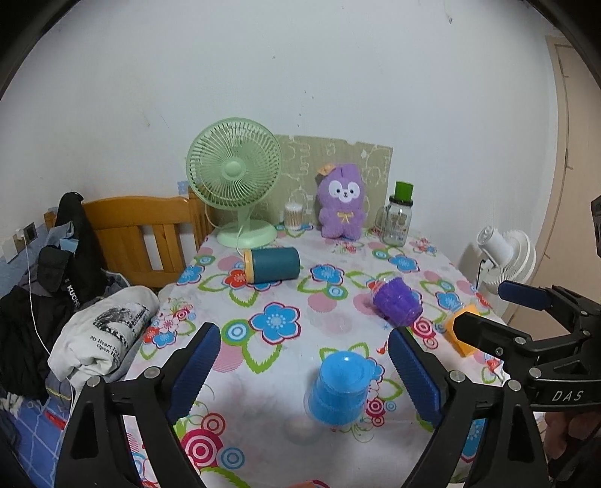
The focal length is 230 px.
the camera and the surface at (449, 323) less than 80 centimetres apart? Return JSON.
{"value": true}

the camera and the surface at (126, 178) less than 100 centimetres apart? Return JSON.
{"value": true}

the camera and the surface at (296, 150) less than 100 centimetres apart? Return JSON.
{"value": true}

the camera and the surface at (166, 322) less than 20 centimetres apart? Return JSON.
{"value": false}

